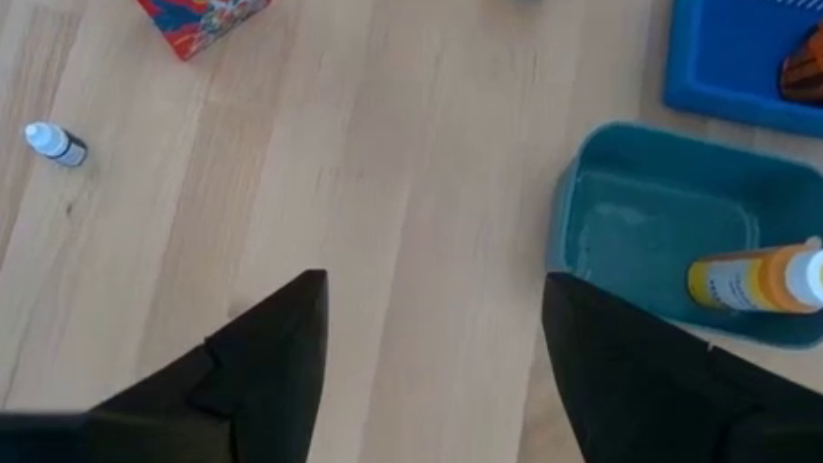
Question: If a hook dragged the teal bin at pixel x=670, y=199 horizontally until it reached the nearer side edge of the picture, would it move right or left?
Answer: right

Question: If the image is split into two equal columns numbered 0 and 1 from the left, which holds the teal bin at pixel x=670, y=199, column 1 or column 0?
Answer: column 1

